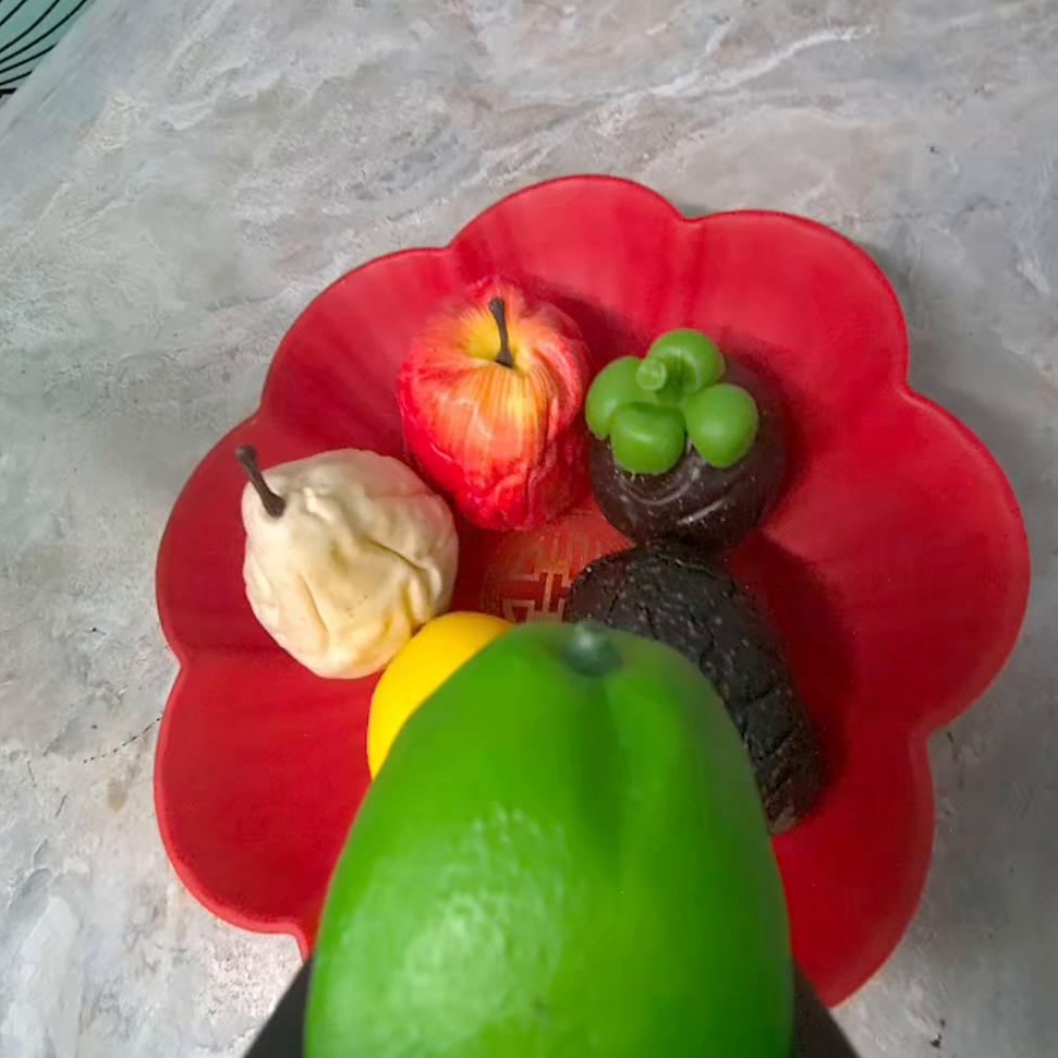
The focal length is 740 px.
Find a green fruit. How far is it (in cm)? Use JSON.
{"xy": [546, 1026], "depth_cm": 5.9}
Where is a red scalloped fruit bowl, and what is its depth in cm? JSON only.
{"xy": [887, 559], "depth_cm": 20.7}
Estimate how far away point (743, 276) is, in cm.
23.7
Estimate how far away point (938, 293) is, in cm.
26.1
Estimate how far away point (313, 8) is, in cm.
45.1
